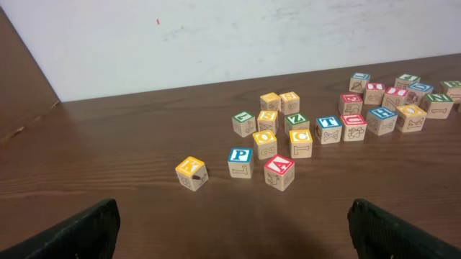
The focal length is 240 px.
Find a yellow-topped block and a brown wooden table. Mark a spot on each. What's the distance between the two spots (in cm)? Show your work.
Yellow-topped block: at (191, 173), depth ≈ 30.6 cm
Brown wooden table: at (108, 158), depth ≈ 41.1 cm
Gap in the image plane ≈ 16.6 cm
Depth gap = 41.1 − 30.6 = 10.5 cm
Total distance = √(gap in the image plane² + depth gap²) = √(16.6² + 10.5²) = 19.6 cm
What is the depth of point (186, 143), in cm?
41.4
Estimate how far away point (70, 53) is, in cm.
58.8
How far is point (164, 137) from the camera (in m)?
0.442
